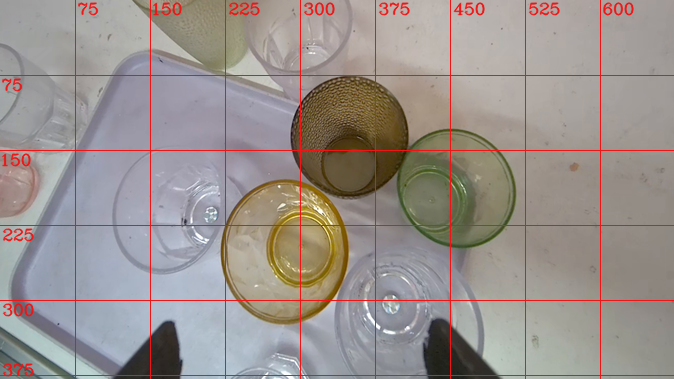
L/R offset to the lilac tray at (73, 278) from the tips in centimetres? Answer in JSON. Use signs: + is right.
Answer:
{"right_cm": -21.0}
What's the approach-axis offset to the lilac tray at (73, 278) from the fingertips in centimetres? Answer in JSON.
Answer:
{"result_cm": 18.4}
